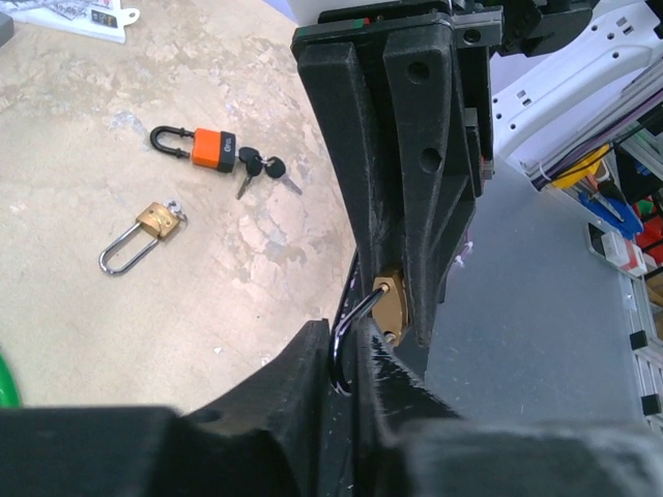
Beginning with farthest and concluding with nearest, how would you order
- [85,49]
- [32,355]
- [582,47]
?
[85,49] > [582,47] > [32,355]

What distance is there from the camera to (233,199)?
0.485m

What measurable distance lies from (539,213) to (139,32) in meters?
0.668

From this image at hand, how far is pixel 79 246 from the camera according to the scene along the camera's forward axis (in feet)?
1.272

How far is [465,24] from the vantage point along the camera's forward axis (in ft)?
0.495

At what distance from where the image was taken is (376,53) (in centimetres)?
15.9

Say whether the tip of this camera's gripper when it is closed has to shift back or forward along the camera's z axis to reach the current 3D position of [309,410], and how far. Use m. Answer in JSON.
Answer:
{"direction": "back", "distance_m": 0.062}

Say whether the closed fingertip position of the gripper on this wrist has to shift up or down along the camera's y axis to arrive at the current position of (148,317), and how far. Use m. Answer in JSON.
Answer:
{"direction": "down", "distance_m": 0.032}

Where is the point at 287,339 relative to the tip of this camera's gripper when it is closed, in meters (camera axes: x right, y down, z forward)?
(-0.046, 0.062, 0.288)

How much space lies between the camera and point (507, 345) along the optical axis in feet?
1.863

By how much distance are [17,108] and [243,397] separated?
0.459 meters

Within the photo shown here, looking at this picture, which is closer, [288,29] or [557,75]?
[557,75]

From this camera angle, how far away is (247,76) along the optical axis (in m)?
0.589

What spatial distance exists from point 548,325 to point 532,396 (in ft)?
0.424

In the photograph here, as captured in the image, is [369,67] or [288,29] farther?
[288,29]

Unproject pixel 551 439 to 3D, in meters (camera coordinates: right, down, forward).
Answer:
(0.016, 0.014, 0.032)

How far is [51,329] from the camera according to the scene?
0.349 meters

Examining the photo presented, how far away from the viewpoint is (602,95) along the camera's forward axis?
686 mm

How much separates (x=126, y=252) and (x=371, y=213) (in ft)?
0.975

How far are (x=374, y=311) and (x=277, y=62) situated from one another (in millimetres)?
543

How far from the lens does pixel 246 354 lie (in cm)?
40.9

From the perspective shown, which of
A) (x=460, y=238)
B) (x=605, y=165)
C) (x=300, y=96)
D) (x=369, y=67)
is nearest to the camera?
(x=369, y=67)

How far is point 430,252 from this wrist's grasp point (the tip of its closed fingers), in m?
0.062

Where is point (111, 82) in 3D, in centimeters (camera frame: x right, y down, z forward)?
(-23.0, -17.4, 48.5)

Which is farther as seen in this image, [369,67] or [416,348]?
[416,348]

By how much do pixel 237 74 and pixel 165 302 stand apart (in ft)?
1.078

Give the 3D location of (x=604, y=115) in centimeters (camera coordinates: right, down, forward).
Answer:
(45.3, -22.1, 70.2)
